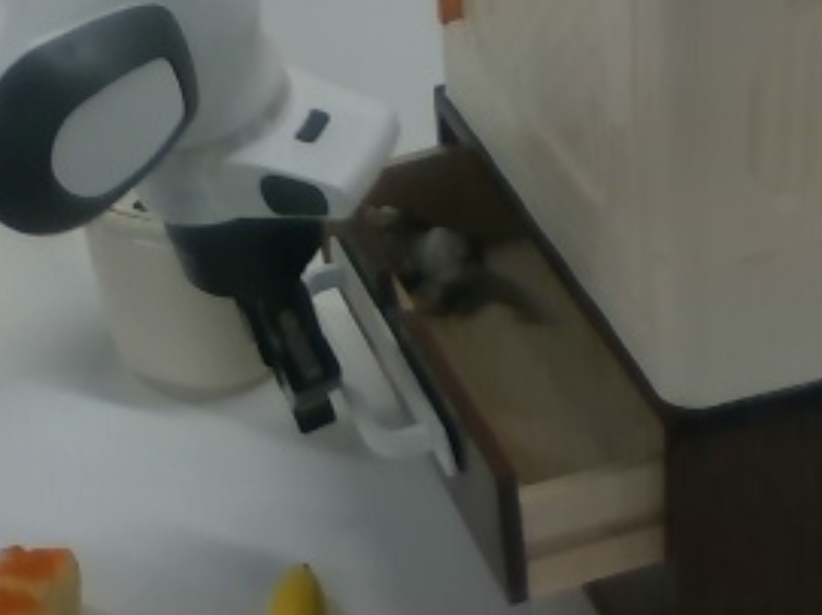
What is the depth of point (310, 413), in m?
0.98
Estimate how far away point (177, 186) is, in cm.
84.6
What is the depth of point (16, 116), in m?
0.74
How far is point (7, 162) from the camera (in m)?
0.74
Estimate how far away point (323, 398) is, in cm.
98.0
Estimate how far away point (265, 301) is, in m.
0.90
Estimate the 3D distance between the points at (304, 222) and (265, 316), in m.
0.05
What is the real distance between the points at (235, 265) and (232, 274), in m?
0.006
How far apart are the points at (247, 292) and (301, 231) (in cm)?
4.0
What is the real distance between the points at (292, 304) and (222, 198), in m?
0.09
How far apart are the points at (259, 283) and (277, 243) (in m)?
0.02
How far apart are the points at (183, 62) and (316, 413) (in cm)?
27.0
